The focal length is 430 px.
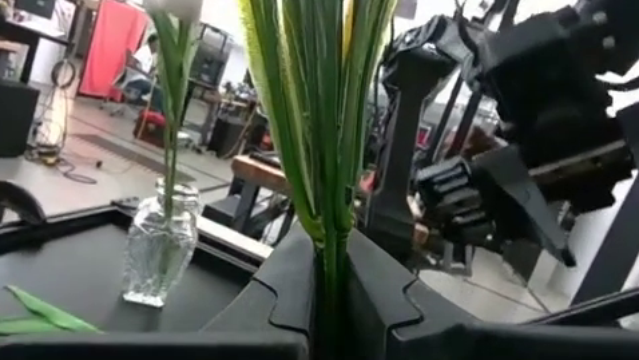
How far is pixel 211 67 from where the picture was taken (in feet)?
18.133

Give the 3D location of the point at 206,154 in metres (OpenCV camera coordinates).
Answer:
(-1.503, -0.337, 5.639)

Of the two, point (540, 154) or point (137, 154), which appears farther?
point (137, 154)

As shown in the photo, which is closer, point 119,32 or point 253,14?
point 253,14

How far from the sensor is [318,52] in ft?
0.286

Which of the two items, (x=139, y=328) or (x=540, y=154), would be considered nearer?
(x=540, y=154)

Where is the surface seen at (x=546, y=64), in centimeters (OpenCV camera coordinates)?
(13.2, -6.8, 26.3)

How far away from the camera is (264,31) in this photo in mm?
87

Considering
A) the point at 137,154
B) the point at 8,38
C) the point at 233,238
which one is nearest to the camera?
the point at 233,238

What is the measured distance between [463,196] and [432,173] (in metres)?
0.025

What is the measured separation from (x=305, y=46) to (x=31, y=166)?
3.726 m

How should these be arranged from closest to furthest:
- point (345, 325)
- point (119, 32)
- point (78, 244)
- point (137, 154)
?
point (345, 325)
point (78, 244)
point (137, 154)
point (119, 32)

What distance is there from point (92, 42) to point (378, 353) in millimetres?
5878

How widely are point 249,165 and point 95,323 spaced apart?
129.8cm

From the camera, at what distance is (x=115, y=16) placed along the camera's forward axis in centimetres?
513.7

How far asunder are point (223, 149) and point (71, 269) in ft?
17.919

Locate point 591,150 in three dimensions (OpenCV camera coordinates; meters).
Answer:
(0.160, -0.018, 0.268)

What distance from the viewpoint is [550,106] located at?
0.277m

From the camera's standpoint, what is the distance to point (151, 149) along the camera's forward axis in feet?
16.543

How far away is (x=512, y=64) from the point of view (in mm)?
264

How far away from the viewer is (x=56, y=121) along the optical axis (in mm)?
3912

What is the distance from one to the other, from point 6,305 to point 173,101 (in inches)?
9.08

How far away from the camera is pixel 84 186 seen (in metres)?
3.131
